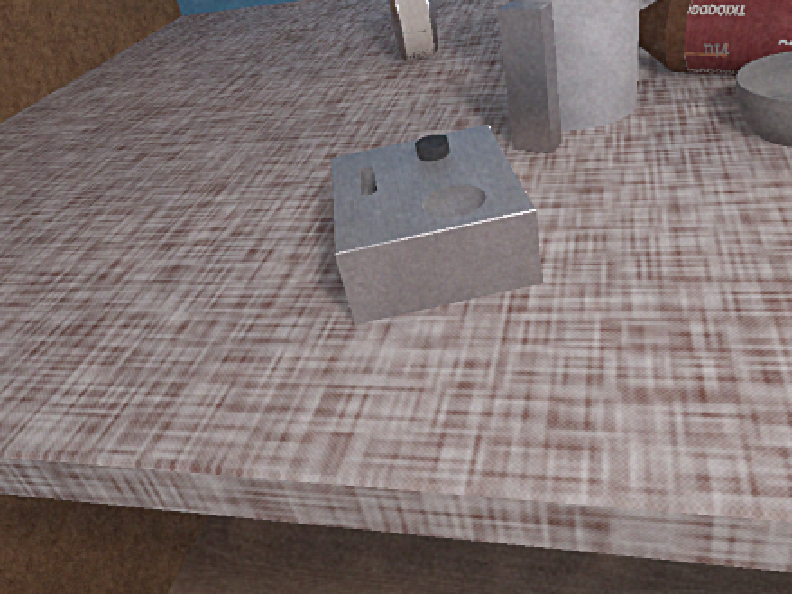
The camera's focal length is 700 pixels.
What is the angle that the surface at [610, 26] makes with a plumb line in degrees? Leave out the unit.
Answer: 1
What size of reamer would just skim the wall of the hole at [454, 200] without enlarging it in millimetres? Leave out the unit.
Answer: 30
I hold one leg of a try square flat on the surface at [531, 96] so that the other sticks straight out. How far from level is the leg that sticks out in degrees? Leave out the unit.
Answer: 0
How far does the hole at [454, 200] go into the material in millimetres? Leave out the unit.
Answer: 13
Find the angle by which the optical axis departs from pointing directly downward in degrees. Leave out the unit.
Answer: 54
